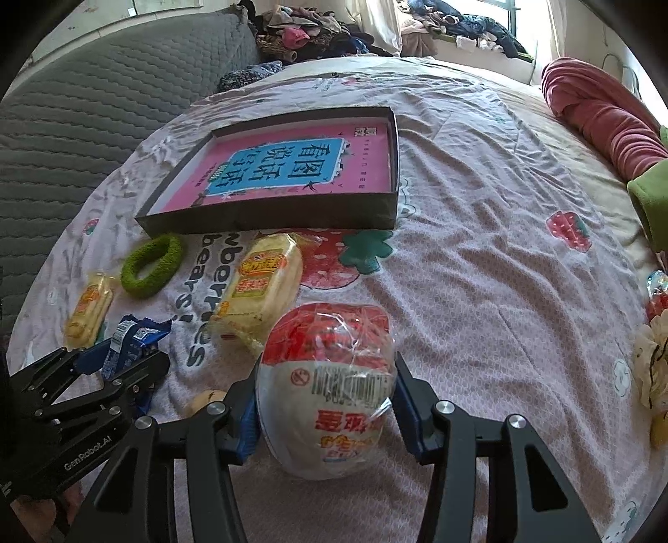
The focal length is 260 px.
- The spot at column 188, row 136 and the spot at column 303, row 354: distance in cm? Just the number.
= 61.0
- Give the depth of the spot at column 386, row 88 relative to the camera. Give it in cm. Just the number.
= 40.3
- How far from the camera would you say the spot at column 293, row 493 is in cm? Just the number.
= 10.0
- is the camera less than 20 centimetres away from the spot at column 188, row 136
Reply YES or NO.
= NO
